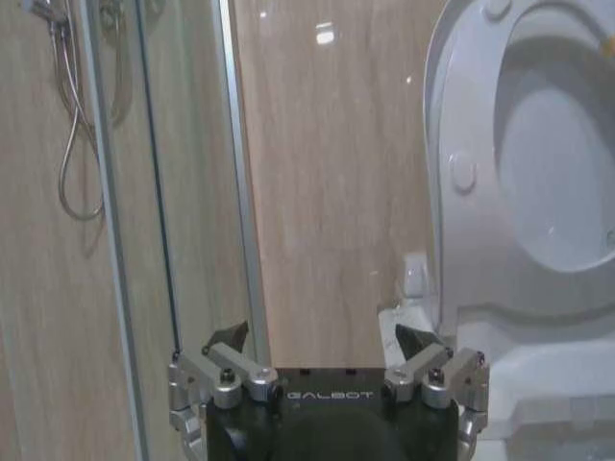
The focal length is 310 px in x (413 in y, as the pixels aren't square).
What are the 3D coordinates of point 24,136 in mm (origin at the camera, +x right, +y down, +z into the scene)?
(-847, -220, 940)

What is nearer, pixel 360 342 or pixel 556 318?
pixel 556 318

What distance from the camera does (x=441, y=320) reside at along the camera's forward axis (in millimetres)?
503

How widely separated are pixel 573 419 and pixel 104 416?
3.719 feet

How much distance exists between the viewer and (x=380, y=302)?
2.724 ft

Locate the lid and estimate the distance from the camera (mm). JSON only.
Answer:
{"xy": [461, 173], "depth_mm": 461}

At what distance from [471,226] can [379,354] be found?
44.6cm

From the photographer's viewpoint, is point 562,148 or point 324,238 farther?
point 324,238

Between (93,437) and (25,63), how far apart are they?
861mm

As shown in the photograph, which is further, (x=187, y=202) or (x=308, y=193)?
(x=308, y=193)

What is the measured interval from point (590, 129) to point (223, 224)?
2.416 ft

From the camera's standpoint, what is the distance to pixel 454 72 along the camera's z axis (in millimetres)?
485

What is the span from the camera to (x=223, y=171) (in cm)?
81.6

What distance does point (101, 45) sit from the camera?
0.452 meters

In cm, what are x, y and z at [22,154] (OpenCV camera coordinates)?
(-85.6, -18.2, 94.3)

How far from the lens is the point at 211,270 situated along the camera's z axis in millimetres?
701

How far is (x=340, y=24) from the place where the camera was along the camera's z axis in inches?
32.57

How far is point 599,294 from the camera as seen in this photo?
0.450 meters
